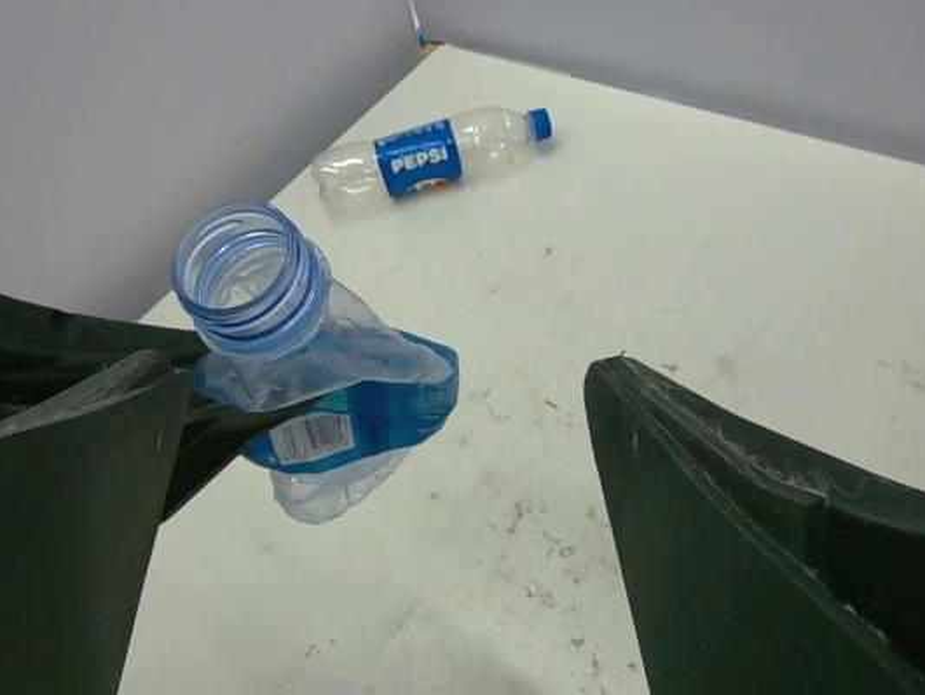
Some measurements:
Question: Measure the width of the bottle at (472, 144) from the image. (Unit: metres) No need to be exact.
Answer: I'd estimate 0.06 m.

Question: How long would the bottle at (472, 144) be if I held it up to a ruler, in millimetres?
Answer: Probably 230 mm.

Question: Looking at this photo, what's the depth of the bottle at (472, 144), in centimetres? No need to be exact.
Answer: About 73 cm from the camera.

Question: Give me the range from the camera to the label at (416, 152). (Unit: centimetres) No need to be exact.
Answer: It's roughly 72 cm from the lens.

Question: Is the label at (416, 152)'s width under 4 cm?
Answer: Nope.

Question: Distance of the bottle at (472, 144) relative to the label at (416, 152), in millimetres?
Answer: Estimated: 55 mm.

